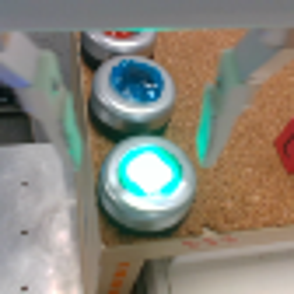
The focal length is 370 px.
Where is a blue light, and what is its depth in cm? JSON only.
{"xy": [131, 89], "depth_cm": 28.7}
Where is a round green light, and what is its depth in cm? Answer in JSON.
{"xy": [145, 176], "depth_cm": 24.6}
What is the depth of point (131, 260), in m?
0.29
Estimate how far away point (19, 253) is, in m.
0.67
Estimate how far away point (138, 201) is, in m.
0.24
